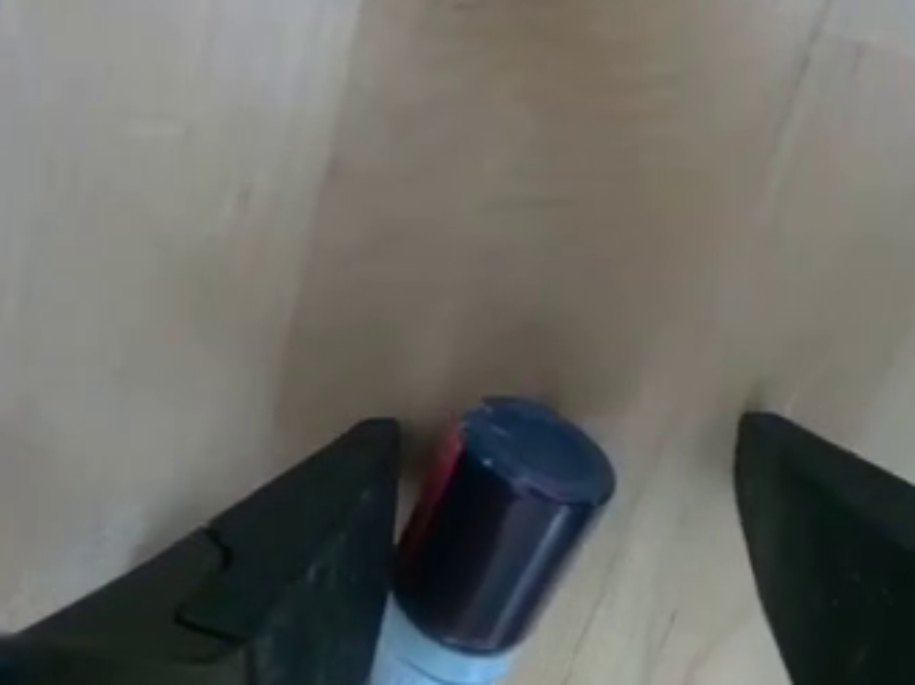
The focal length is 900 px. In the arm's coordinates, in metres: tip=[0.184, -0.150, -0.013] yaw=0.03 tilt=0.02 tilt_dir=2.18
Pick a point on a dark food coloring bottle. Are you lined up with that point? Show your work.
Dark food coloring bottle: pixel (493, 539)
Where the gripper would land: (542, 455)
Error right in the image: about -0.006 m
Error up in the image: about -0.002 m
Image right, in the arm's axes = (cos(yaw), sin(yaw)) = (cos(0.03), sin(0.03)) = (1.000, 0.030)
Image up, in the arm's axes = (-sin(yaw), cos(yaw)) = (-0.030, 1.000)
Move = error right * image right + error up * image up = -0.006 * (1.000, 0.030) + (-0.002) * (-0.030, 1.000) = (-0.006, -0.002) m
New position = tip + move = (0.184, -0.150) + (-0.006, -0.002) = (0.178, -0.152) m
Distance to move = sqrt((-0.006)^2 + (-0.002)^2) = 0.006 m
Lined up (within 0.02 m)? 0.006 < 0.02, so yes
